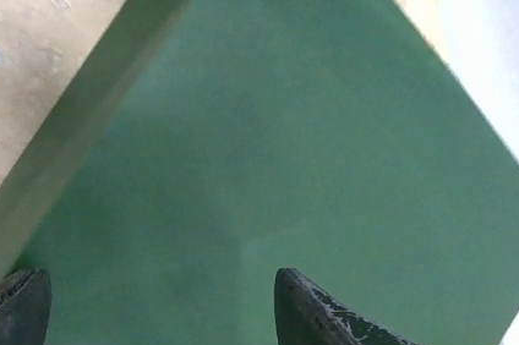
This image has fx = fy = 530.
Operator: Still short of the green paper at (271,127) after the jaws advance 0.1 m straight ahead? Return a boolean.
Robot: false
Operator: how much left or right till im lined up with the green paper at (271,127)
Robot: About 0.04 m right.
